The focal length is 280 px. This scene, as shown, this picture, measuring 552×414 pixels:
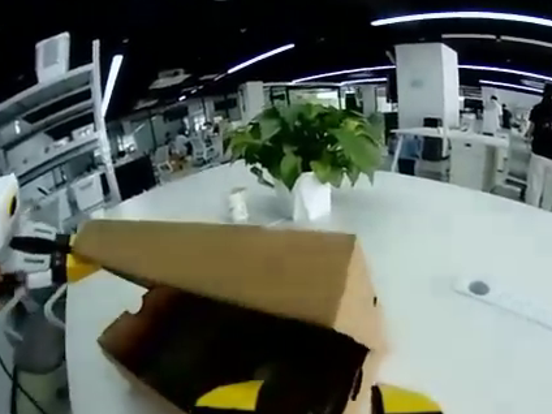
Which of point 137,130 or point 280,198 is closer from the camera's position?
point 280,198

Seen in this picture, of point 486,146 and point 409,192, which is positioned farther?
point 486,146

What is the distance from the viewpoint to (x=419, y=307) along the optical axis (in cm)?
33.4

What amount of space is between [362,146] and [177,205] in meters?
0.764

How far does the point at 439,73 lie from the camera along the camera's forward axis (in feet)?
13.501

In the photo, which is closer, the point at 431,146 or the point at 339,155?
the point at 339,155

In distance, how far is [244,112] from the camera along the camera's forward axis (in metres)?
6.416

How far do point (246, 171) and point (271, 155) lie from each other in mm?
848

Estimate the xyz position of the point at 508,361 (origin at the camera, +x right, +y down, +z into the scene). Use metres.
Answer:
(0.278, 0.176, 0.201)

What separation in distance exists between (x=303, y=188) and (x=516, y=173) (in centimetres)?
273.1

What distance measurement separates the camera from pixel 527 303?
27.3 centimetres

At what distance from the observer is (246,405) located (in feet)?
0.255

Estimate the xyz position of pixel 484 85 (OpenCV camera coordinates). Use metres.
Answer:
(4.465, -3.078, 4.463)

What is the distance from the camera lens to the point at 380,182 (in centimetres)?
94.9

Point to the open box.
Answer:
(221,371)

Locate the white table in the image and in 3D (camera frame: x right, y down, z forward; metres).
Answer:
(514, 378), at (0.271, 0.186, 0.176)

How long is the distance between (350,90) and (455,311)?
6.440 metres

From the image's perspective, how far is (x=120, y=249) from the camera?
194 millimetres

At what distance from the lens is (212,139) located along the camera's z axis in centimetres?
565.1
